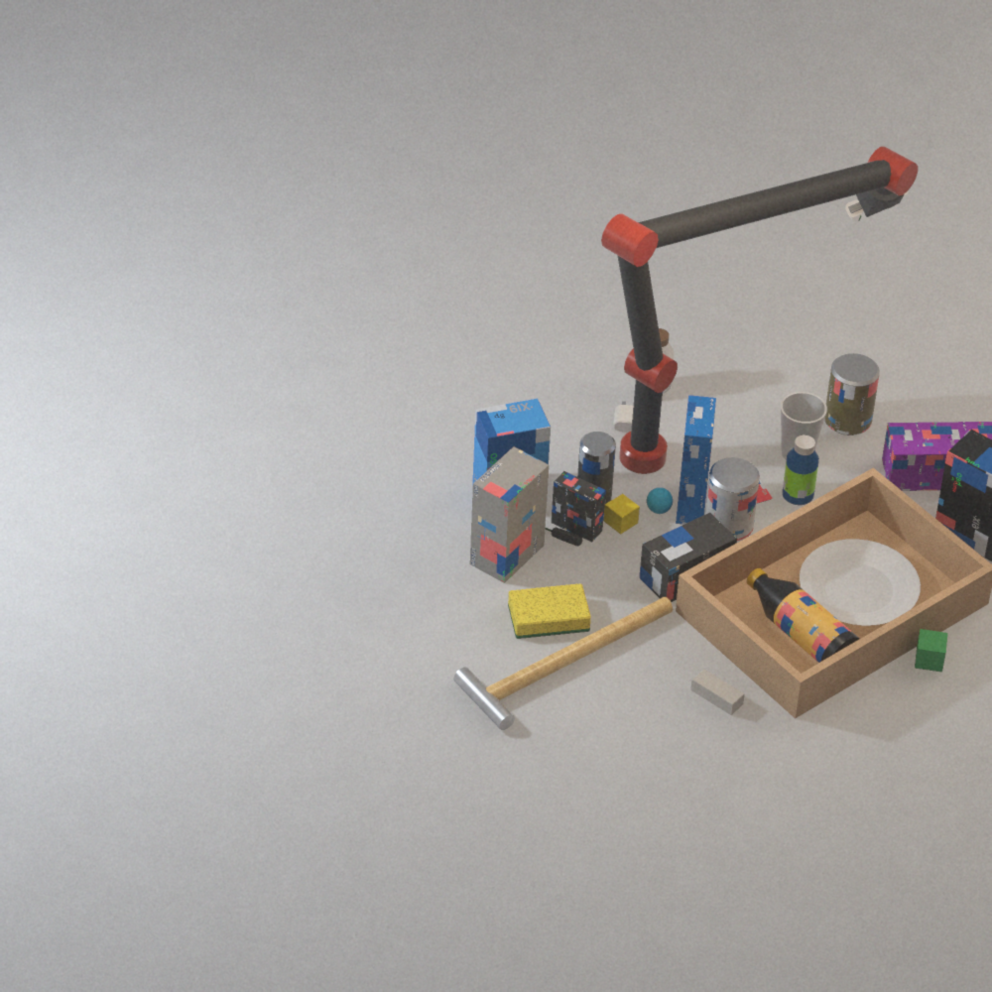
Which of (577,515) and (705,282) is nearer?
(577,515)

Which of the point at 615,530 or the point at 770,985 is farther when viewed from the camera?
the point at 615,530

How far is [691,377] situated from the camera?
5.077m

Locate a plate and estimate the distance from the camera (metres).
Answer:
(860, 581), 4.755 metres

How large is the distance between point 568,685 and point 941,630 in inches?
21.88

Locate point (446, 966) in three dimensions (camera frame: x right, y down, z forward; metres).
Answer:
(-0.064, 0.613, 4.230)

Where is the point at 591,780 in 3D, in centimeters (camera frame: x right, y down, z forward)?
(13.2, 39.1, 447.0)

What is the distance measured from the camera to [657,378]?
15.663 ft

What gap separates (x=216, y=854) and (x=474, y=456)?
2.631 feet

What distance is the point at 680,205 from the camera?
538.3 centimetres

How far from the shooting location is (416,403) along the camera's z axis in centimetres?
501.2

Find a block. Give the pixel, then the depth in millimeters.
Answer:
(717,691), 4565 millimeters

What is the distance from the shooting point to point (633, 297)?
4.638 meters

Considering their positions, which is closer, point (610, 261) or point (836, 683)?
point (836, 683)

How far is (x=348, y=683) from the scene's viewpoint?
458.4cm

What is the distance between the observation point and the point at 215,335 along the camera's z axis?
201.17 inches

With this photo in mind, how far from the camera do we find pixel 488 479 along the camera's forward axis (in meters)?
4.655

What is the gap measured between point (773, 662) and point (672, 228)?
0.627m

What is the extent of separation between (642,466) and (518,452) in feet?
0.907
